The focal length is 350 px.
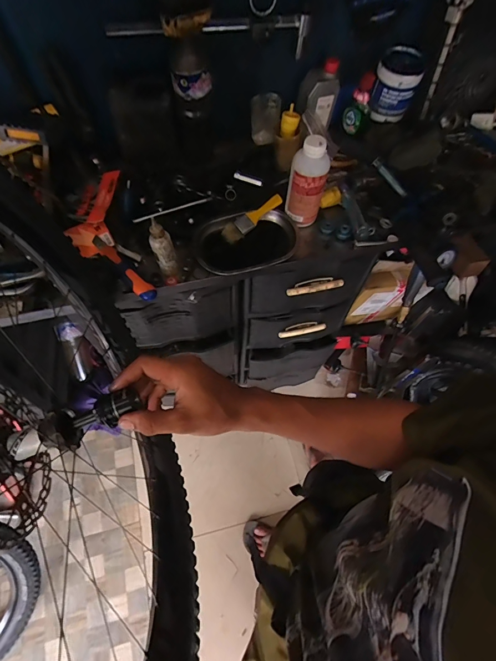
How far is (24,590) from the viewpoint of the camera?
105.3cm

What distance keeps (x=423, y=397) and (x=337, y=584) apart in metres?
1.149

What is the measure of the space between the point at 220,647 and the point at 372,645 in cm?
121.2

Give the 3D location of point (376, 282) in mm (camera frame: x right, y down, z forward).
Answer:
(387, -144, 1057)

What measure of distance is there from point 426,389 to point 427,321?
10.41 inches

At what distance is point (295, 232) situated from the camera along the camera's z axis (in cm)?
76.0

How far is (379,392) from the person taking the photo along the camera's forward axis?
126.8 cm

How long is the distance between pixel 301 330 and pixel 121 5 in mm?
789

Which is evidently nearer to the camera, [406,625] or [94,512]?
[406,625]

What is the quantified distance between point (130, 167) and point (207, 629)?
4.645ft

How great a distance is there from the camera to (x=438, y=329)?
138.7cm

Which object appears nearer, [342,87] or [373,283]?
[342,87]

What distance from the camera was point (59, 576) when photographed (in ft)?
3.941

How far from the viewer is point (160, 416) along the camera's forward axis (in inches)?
14.07

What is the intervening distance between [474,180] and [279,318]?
552mm

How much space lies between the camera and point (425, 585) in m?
0.221

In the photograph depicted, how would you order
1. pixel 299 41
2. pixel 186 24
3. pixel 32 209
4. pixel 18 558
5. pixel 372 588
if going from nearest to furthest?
pixel 372 588, pixel 32 209, pixel 186 24, pixel 299 41, pixel 18 558

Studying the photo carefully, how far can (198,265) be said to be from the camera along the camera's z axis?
0.726 m

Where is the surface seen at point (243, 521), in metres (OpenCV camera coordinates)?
(-0.017, 0.699, 1.287)

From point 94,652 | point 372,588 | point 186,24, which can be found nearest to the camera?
point 372,588

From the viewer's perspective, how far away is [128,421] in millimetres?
354

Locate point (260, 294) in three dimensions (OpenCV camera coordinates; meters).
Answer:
(0.031, -0.091, 0.882)

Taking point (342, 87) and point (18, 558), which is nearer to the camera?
point (342, 87)
